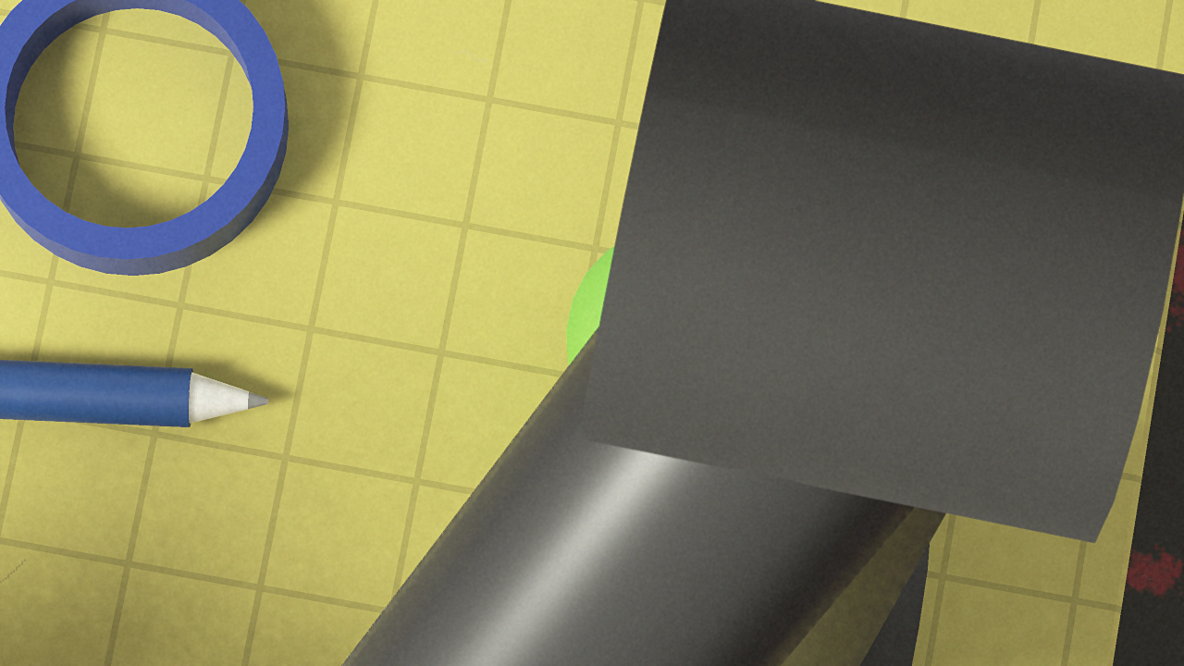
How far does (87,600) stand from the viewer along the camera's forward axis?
1335 millimetres

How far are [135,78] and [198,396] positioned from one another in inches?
4.24

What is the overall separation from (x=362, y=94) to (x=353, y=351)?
82mm

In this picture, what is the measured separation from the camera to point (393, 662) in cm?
83.6

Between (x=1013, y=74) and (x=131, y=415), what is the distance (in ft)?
2.01

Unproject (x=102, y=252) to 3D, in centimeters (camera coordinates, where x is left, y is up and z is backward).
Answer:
(14.9, 2.4, -133.1)

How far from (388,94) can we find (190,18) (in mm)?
66

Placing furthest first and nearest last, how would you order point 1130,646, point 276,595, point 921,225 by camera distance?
point 1130,646 → point 276,595 → point 921,225

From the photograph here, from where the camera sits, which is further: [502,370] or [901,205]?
[502,370]

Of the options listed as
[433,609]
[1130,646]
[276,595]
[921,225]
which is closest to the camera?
[921,225]

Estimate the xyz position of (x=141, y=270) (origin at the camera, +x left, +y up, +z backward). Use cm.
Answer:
(13.9, 1.9, -134.9)

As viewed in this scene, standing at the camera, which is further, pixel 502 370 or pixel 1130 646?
pixel 1130 646

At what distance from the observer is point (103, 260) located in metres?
1.34

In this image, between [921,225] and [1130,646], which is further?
[1130,646]

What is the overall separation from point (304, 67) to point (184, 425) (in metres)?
0.12

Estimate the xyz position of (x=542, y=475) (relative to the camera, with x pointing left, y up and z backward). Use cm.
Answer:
(0.9, -2.6, -80.4)

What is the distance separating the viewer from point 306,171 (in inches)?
53.64

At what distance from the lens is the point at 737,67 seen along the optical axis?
753 mm

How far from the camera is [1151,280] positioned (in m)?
0.74

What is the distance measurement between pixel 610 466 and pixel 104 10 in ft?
2.00

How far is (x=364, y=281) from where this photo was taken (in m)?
1.36

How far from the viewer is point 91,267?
135.2 cm

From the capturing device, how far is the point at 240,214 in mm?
1338
